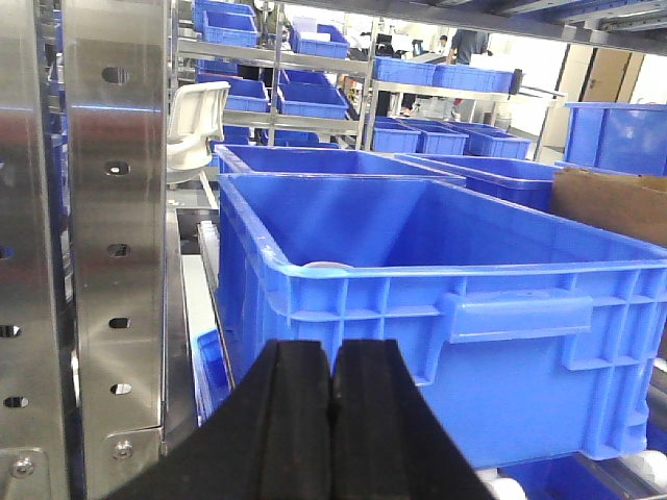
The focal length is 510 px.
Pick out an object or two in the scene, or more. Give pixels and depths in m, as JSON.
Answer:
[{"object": "white jug", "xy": [195, 125], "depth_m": 2.341}, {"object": "large blue bin", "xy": [438, 311], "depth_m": 0.313}]

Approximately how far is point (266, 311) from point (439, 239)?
1.380 feet

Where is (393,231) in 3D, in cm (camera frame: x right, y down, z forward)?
(11.1, 0.5, 77.3)

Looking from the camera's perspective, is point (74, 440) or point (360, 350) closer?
point (360, 350)

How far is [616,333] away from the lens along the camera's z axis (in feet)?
1.251

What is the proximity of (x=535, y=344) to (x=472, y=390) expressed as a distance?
5.5cm

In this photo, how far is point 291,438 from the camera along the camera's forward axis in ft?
0.274

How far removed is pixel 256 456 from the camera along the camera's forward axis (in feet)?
0.251

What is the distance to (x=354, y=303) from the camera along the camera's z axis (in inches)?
11.90

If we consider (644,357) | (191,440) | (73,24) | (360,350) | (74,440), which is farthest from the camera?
(644,357)

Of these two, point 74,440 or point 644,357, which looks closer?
point 74,440

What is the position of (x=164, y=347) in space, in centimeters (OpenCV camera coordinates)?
(-9.7, 7.4, 32.3)

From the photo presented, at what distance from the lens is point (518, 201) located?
0.796 meters

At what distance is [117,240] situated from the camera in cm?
28.3

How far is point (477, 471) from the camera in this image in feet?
1.343

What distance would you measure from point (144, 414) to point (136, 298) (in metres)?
0.084

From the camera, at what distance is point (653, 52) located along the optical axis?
121.1cm

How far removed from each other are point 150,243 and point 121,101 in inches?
3.09
